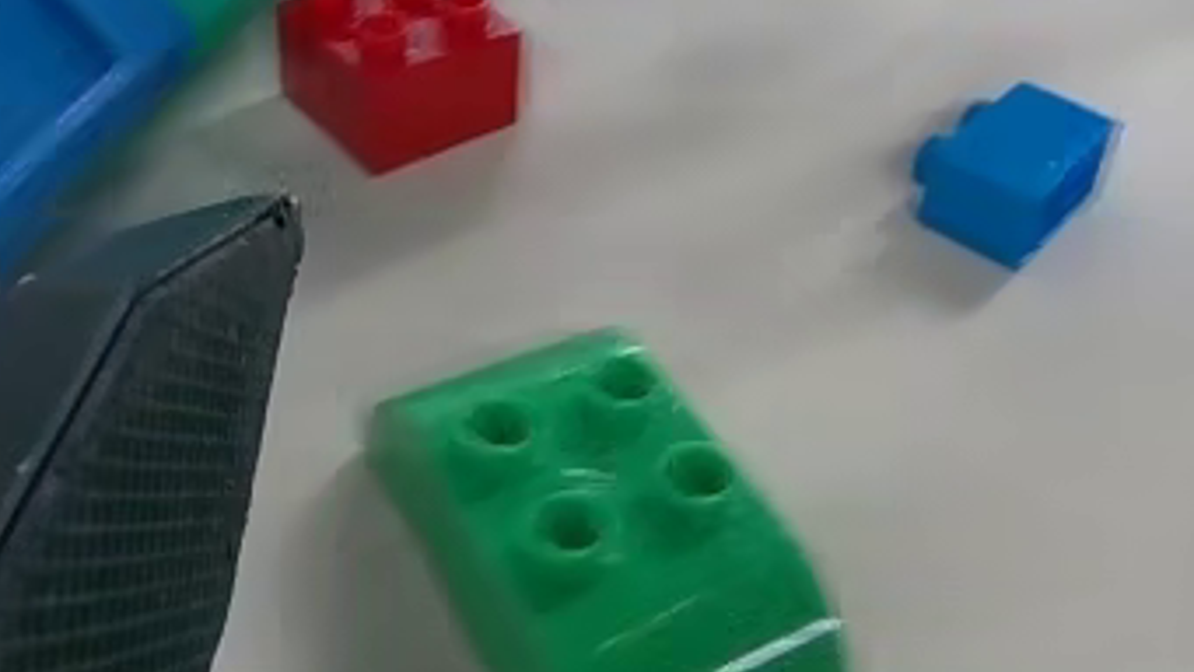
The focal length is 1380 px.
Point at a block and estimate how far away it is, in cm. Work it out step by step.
Position in the image: (660, 631)
Opposite edges: (477, 652), (754, 494)
Apparent size = sqrt((754 - 477)^2 + (652 - 494)^2) = 319 px
Actual size: about 3.4 cm
Distance = focal length * actual size / apparent size = 1380 * 3.4 / 319 = 14.7 cm
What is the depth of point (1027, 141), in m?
0.226
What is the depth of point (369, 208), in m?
0.219
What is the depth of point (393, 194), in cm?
22.3
